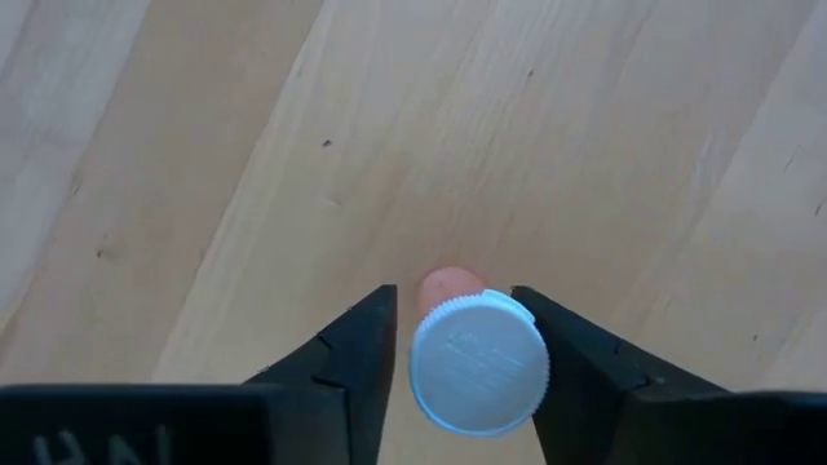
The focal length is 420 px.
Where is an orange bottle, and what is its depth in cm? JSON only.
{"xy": [472, 355], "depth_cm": 7.6}
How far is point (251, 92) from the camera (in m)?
0.134
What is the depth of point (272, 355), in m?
0.139
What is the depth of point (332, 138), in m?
0.135
